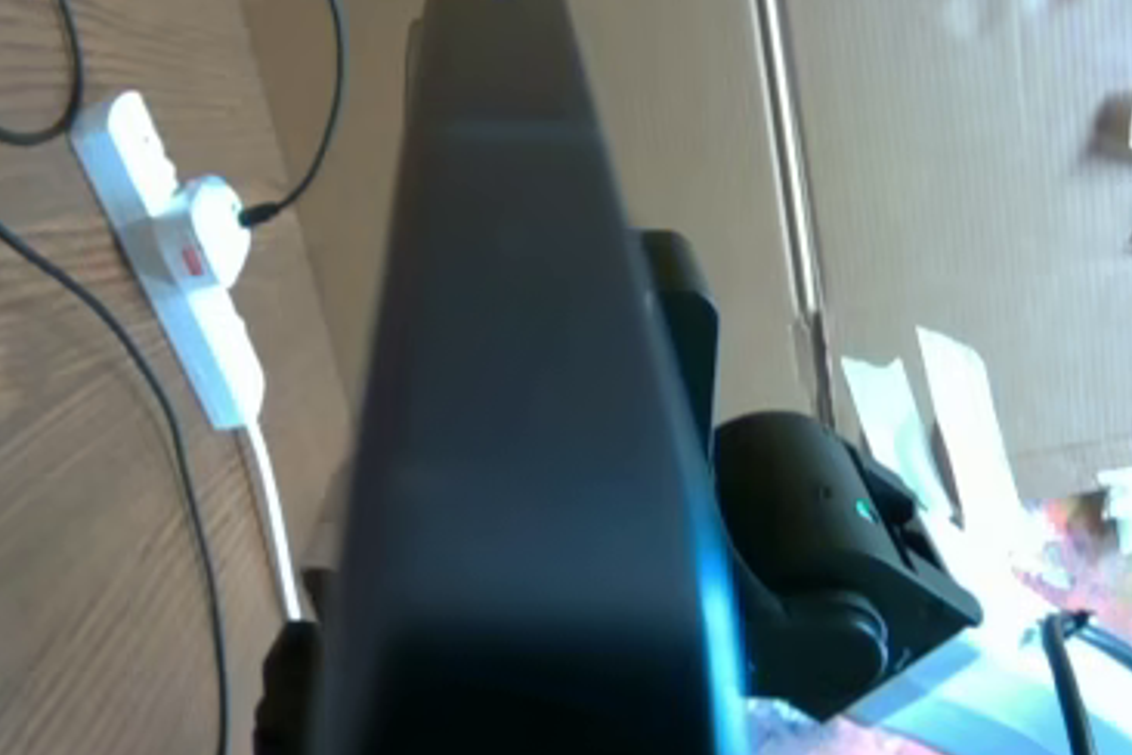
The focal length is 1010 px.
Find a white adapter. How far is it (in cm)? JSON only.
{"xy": [187, 239], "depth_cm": 53.8}
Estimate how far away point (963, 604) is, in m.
0.27
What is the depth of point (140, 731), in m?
0.47
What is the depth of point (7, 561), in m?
0.39
